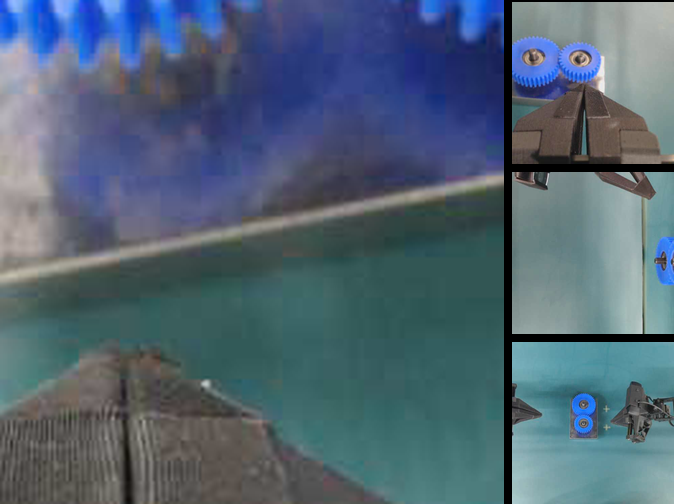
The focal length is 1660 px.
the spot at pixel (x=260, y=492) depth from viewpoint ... 11.2 cm
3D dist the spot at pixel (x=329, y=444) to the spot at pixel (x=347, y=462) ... 0.4 cm
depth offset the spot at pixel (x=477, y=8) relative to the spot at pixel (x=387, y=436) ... -4.1 cm
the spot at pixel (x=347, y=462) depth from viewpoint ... 26.8 cm
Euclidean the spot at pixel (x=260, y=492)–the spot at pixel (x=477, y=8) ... 12.9 cm
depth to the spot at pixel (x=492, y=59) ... 26.2 cm
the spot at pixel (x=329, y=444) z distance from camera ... 26.9 cm
